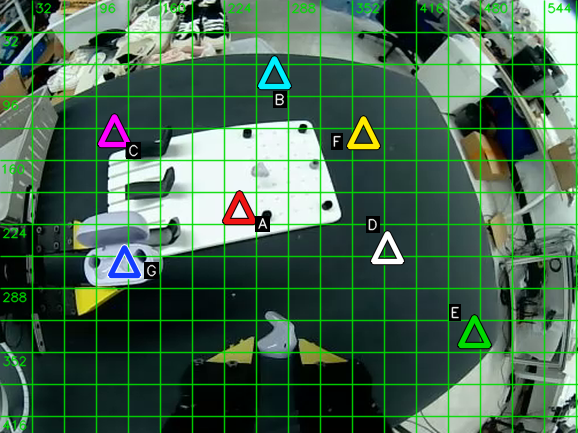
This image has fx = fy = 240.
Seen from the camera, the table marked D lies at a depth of three hundred thirty-two millimetres.
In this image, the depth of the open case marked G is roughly one hundred fifteen millimetres.
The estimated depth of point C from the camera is two hundred eighty-eight millimetres.
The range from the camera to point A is two hundred ninety millimetres.
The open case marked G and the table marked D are three hundred twenty-four millimetres apart.
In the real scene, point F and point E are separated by four hundred thirty-seven millimetres, point to point.
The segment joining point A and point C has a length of two hundred forty-five millimetres.
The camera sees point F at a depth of three hundred eighty-three millimetres.
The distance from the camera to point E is three hundred thirty-eight millimetres.
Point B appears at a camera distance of three hundred eighty-one millimetres.
